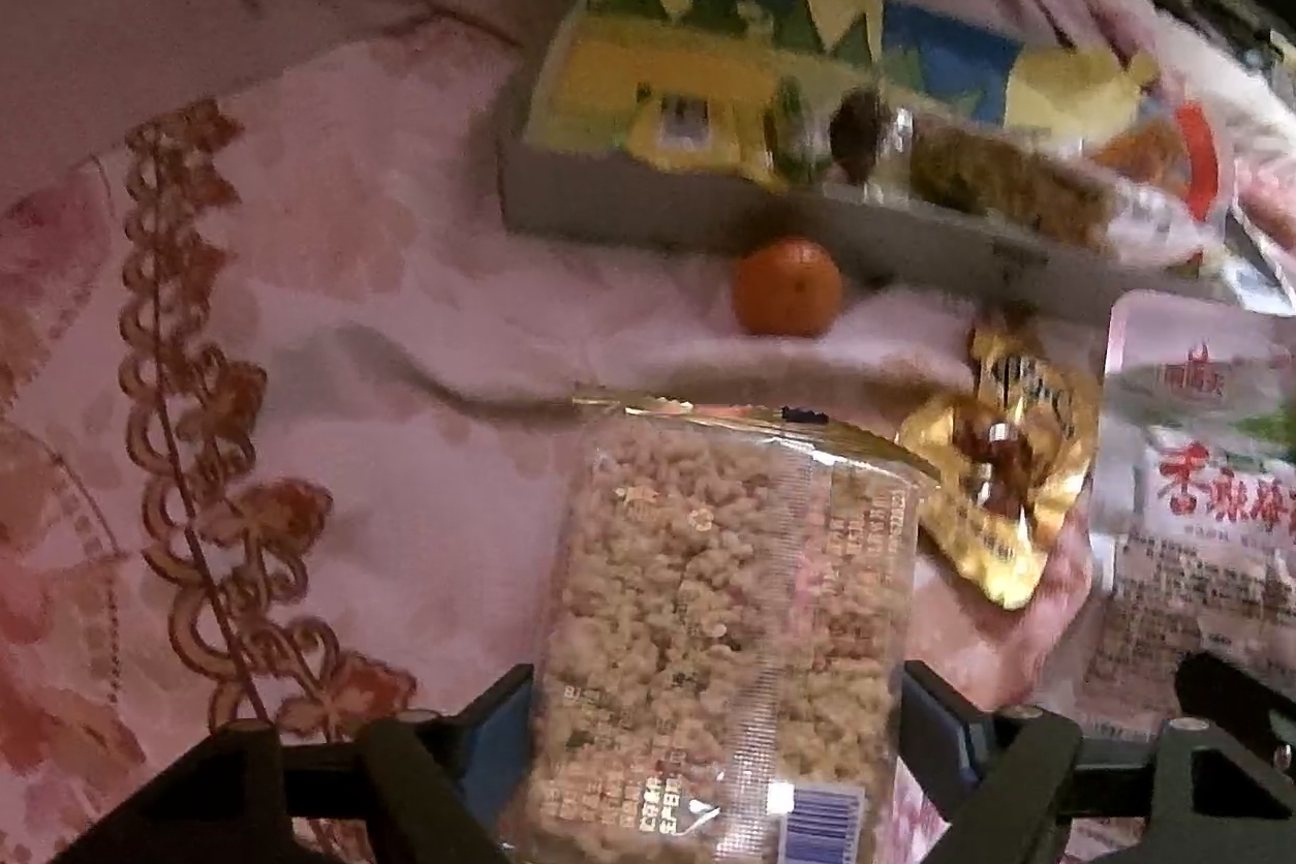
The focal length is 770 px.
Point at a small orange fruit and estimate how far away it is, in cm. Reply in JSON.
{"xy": [789, 284], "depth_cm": 23.2}
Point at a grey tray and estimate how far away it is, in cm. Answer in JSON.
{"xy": [611, 208], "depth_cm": 24.0}
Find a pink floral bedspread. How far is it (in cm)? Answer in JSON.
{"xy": [196, 415], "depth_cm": 17.6}
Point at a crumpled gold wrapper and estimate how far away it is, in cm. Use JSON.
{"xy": [1009, 470], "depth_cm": 23.1}
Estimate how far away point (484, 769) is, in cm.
10.7
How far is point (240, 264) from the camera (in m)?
0.193
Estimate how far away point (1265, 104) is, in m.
0.407
